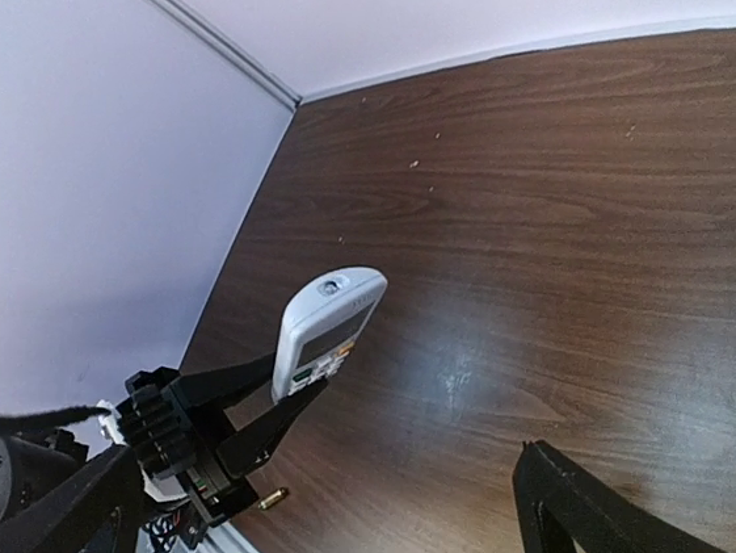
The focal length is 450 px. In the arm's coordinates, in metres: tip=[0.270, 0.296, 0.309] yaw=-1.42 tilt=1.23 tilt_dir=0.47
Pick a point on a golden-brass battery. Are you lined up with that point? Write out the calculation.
Golden-brass battery: at (280, 494)
Spot straight below the gripper: (589, 489)
Gap right in the picture ≈ -0.333 m
Gap up in the picture ≈ 0.047 m
Picture right, in the arm's axes = (cos(yaw), sin(yaw)) = (cos(-1.42), sin(-1.42)) = (0.150, -0.989)
Picture up, in the arm's axes = (-sin(yaw), cos(yaw)) = (0.989, 0.150)
Move = gap right · picture right + gap up · picture up = -0.333 · (0.150, -0.989) + 0.047 · (0.989, 0.150) = (-0.003, 0.336) m
New position = tip + move = (0.270, 0.296) + (-0.003, 0.336) = (0.267, 0.632) m
Length of the move = √((-0.003)² + 0.336²) = 0.336 m
Lined up (within 0.02 m)? 0.336 ≥ 0.02, so no
